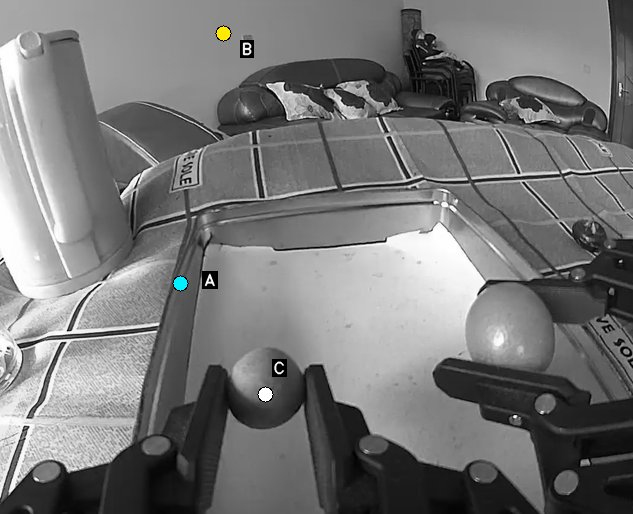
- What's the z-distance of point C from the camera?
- 0.101 m
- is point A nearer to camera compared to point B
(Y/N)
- Y
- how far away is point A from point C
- 0.113 m
